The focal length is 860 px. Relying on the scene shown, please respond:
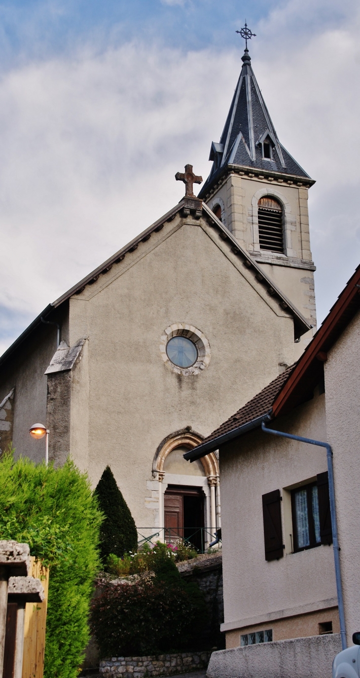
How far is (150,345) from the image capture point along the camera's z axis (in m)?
24.6

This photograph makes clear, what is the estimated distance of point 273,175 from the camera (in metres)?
38.8

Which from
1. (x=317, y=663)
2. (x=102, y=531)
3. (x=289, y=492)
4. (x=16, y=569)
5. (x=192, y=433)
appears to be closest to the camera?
(x=16, y=569)

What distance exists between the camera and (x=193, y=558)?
67.7ft

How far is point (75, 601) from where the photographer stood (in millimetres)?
12609

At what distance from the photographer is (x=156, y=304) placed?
82.2 feet

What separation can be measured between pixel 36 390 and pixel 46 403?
1241mm

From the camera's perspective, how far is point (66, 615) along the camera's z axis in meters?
12.5

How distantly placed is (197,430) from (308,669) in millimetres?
12704

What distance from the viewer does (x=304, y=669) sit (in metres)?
12.2

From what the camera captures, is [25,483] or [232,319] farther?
[232,319]

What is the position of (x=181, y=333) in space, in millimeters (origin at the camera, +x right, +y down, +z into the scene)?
(51, -154, 25406)

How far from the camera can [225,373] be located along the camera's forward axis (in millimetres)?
25391

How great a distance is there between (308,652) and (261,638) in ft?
7.50

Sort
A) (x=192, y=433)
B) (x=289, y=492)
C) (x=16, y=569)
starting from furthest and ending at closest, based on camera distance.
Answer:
(x=192, y=433)
(x=289, y=492)
(x=16, y=569)

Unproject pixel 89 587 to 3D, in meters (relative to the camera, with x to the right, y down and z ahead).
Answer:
(-1.40, 3.84, 13.23)

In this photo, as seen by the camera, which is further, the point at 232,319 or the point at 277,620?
the point at 232,319

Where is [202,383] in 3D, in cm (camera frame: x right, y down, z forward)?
(65, 130, 2500)

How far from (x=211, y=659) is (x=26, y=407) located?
42.9 feet

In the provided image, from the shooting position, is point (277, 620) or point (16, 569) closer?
point (16, 569)

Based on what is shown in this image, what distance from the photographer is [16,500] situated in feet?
39.5

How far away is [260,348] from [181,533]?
606cm

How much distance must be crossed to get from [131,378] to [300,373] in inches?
448
